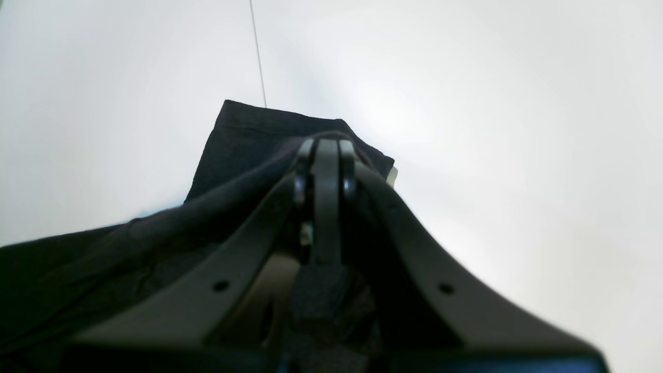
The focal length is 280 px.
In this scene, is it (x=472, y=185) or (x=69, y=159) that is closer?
(x=472, y=185)

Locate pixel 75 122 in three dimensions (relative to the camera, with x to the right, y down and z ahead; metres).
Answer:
(-0.268, -0.068, 0.293)

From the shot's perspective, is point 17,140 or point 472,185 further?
point 17,140

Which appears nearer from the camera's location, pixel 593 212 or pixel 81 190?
pixel 593 212

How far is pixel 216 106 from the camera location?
26.1 centimetres

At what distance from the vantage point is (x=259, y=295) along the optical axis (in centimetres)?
6.2

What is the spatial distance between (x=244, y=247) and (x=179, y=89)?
0.856 ft

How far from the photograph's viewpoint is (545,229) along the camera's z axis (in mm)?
202

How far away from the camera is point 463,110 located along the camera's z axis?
0.219m

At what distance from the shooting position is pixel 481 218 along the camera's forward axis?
0.691 ft

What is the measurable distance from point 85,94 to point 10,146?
0.114 meters

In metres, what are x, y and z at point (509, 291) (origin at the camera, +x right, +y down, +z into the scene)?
(0.128, 0.076, 0.204)

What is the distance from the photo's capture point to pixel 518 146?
21.0cm

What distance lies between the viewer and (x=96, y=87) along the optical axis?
0.957 ft

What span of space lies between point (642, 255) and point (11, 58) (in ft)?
2.060

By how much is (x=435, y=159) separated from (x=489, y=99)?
6.1cm

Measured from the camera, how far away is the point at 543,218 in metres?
0.203

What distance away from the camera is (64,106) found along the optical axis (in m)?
0.298

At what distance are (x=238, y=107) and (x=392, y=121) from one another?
13.3cm

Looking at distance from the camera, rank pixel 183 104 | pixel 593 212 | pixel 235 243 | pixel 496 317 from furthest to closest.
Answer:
1. pixel 183 104
2. pixel 593 212
3. pixel 235 243
4. pixel 496 317

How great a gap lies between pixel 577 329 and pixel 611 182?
0.105 meters

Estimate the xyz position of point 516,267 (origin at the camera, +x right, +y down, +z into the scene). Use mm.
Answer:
(133, 58, 204)

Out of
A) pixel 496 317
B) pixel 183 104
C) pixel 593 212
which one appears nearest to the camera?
pixel 496 317
